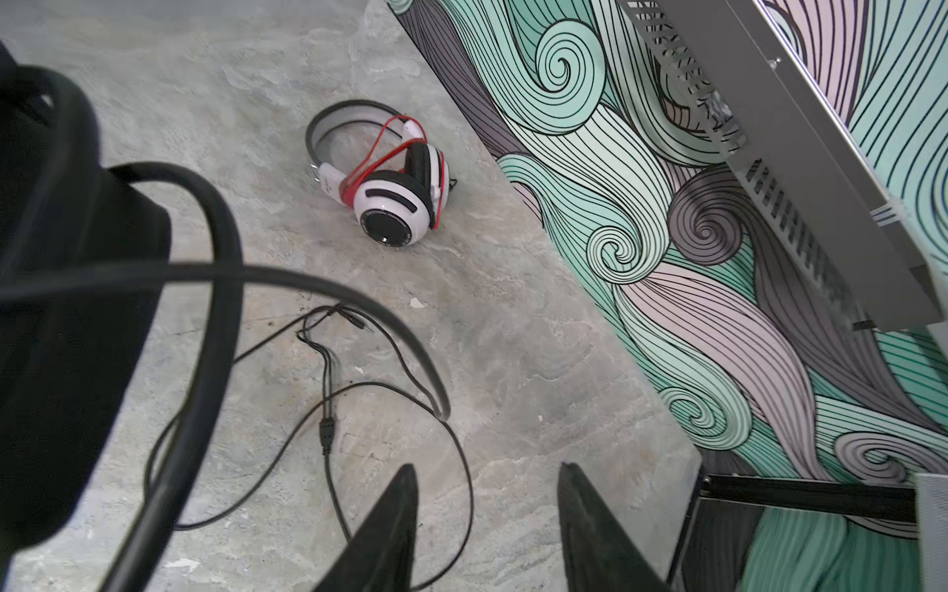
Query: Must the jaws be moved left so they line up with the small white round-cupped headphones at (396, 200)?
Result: yes
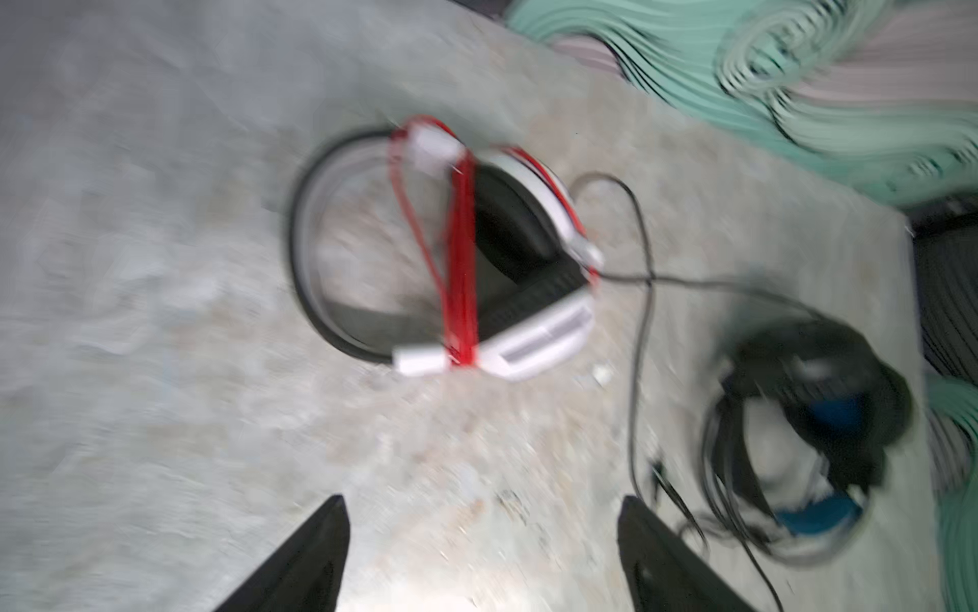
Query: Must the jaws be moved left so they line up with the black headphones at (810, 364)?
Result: no
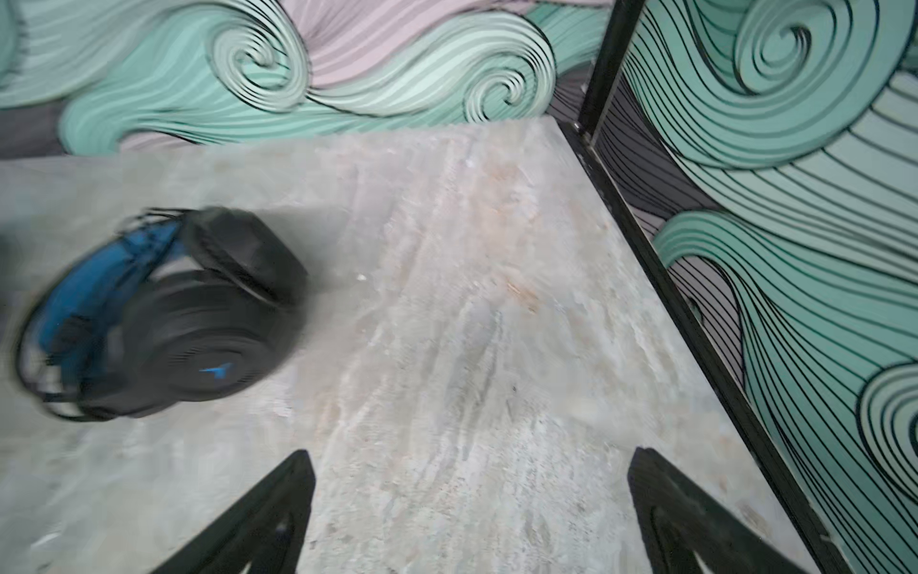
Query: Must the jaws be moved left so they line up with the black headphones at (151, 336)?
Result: yes
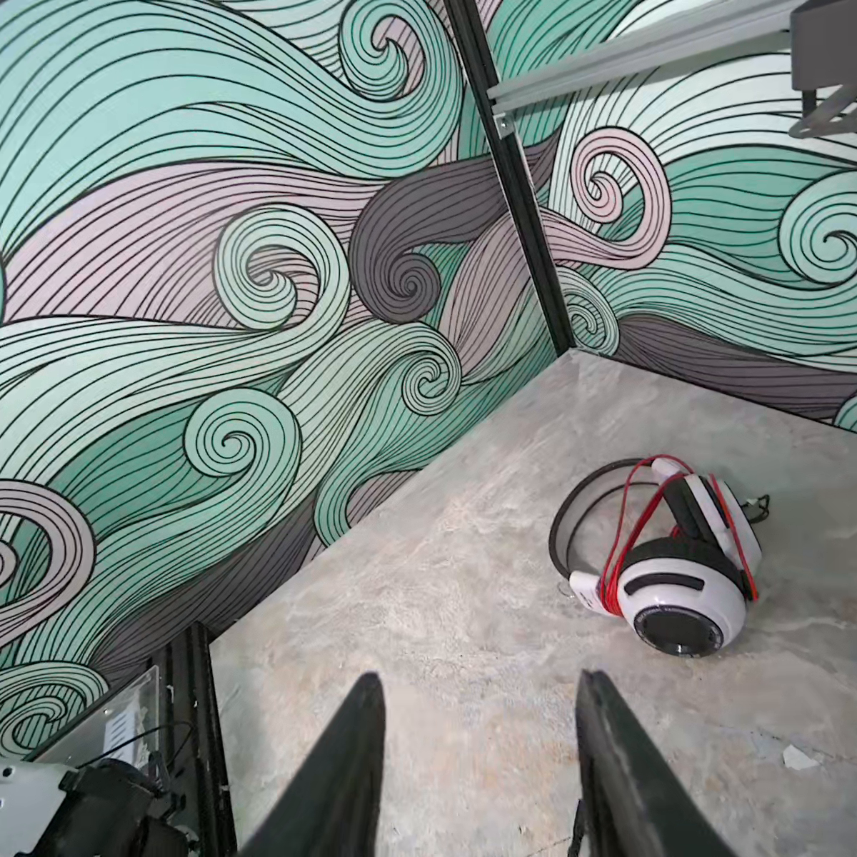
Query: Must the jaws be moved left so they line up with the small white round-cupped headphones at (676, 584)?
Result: no
